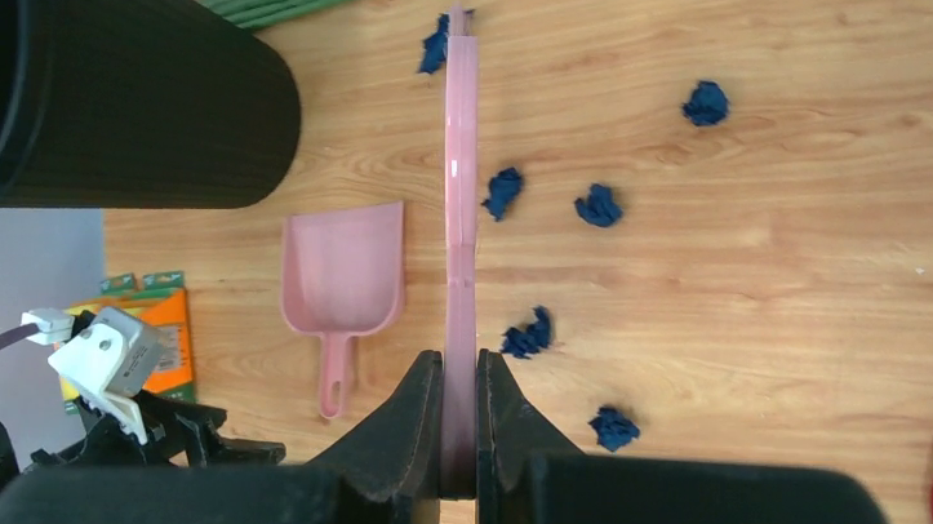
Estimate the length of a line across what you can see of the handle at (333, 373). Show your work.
Real size: about 8.9 cm
Endpoints: (330, 419), (337, 335)
Apparent size = sqrt((337 - 330)^2 + (419 - 335)^2) = 84 px
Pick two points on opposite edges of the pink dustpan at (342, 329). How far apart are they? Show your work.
Real size: about 20.1 cm
Endpoints: (342, 211), (342, 408)
Apparent size = 408 - 211 = 197 px
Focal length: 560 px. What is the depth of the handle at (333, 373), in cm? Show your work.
Depth = focal length * real size / apparent size = 560 * 8.9 / 84 = 59.3 cm
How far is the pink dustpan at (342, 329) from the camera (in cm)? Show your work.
Depth = focal length * real size / apparent size = 560 * 20.1 / 197 = 57.1 cm
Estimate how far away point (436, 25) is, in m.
0.504
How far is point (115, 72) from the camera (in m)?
0.377
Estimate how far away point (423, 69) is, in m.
0.498
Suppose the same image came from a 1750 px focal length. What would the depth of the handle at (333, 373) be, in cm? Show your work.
Depth = focal length * real size / apparent size = 1750 * 8.9 / 84 = 185.4 cm
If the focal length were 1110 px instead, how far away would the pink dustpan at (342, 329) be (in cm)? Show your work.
Depth = focal length * real size / apparent size = 1110 * 20.1 / 197 = 113.3 cm
